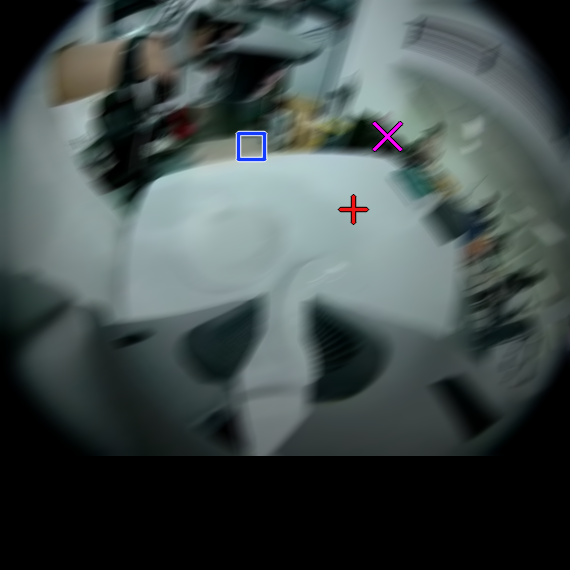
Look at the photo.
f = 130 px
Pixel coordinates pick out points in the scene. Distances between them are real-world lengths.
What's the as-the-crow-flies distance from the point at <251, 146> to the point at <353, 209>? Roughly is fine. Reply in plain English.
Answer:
Roughly 200 cm in a straight line.
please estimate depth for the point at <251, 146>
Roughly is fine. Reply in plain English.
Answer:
Its depth is about 174 cm.
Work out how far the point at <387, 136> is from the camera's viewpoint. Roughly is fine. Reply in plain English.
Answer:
203 cm.
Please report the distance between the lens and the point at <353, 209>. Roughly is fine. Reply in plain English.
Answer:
I'd say 26 cm.
